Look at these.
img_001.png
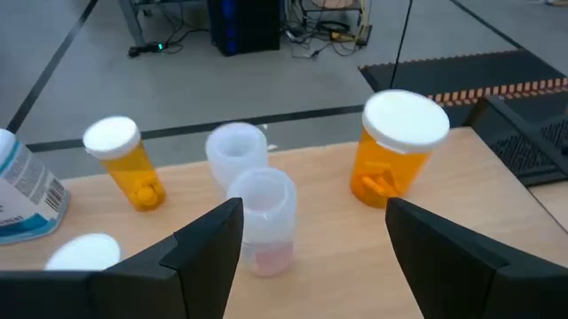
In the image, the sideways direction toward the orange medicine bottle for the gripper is right.
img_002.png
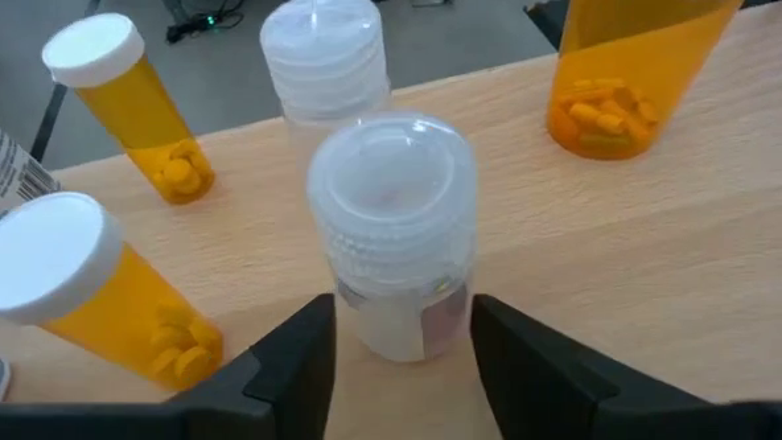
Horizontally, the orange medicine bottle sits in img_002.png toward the left.
